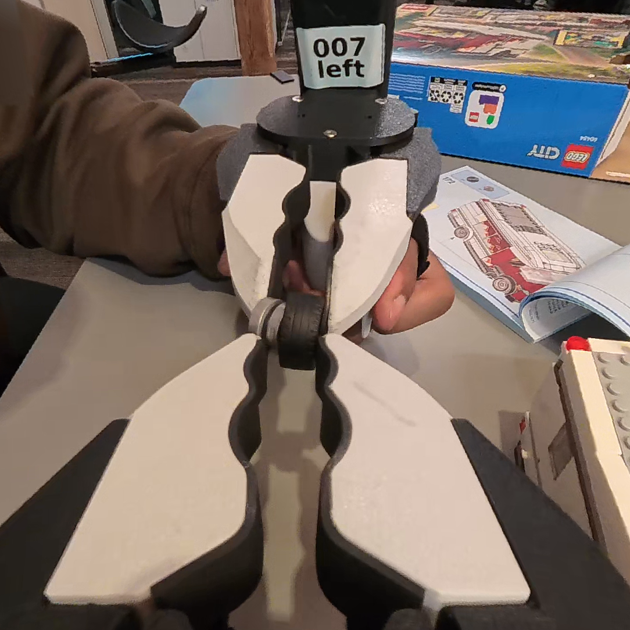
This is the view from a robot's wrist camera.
[request] I want to know how far pixel (x=355, y=491) is from the camera. (Unit: m)
[reply] About 0.076m.
[request] Which of pixel (x=484, y=386) and the light grey plastic hub located at (x=265, y=320) is the camera farther from?
[reply] Pixel (x=484, y=386).
[request] Tell me how far into the scene pixel (x=227, y=231) sits, measured from the camera. (Unit: m)
[reply] About 0.177m.
[request] How far does pixel (x=72, y=355) lie from the point of view of this shot? (Unit: m)
[reply] About 0.298m.
[request] Identify whichever of pixel (x=425, y=596) and pixel (x=129, y=331) lies farther from the camera.
[reply] Pixel (x=129, y=331).
[request] Give an estimate of the distance between pixel (x=355, y=491) and the light grey plastic hub located at (x=265, y=320). (Unit: m)
[reply] About 0.078m.
[request] What's the spatial distance between pixel (x=442, y=595) and pixel (x=484, y=386)? (Unit: m)
[reply] About 0.229m.
